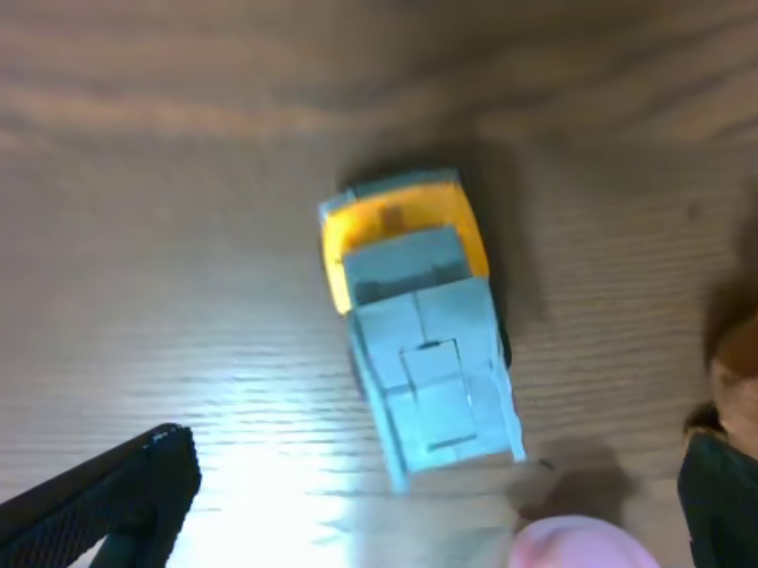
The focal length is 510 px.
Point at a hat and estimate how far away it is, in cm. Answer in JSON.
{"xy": [578, 545], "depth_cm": 23.3}
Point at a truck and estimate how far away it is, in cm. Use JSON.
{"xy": [417, 324], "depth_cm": 15.3}
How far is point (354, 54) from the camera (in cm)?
21.4
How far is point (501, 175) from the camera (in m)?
0.22
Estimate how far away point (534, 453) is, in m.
0.24
